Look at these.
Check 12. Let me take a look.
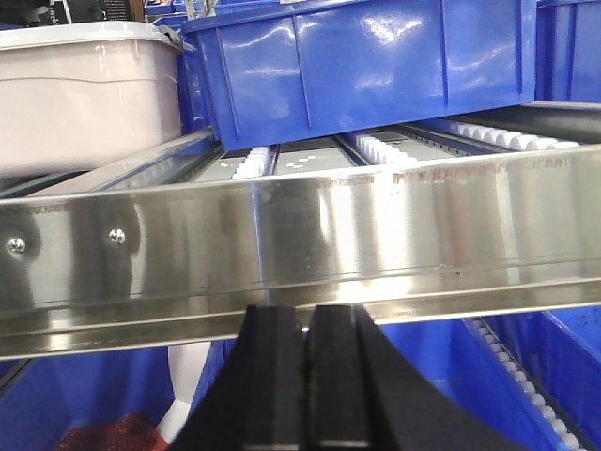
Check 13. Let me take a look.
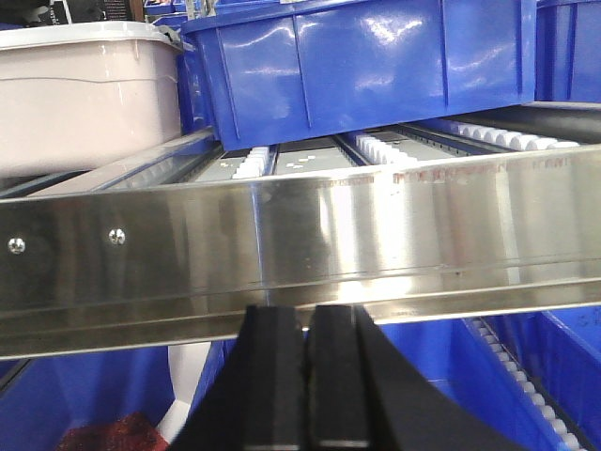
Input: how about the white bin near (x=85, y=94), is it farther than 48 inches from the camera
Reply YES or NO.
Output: NO
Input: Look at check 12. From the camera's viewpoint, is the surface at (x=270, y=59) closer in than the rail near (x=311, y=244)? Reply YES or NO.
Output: NO
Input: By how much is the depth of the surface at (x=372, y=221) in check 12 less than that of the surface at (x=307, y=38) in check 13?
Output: 13.1 inches
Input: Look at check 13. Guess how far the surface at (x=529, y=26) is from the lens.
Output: 23.7 inches
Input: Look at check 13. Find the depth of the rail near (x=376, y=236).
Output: 10.6 inches
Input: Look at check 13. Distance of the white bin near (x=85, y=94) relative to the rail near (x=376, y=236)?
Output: 15.7 inches
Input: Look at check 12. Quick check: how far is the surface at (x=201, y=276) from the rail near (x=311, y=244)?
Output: 2.6 inches
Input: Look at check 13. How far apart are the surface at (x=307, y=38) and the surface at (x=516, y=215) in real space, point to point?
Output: 16.3 inches
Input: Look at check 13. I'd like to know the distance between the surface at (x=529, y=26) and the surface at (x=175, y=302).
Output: 22.4 inches
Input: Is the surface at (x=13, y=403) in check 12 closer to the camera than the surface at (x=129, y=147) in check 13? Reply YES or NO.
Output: NO
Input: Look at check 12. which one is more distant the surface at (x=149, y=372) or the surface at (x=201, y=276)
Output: The surface at (x=149, y=372)
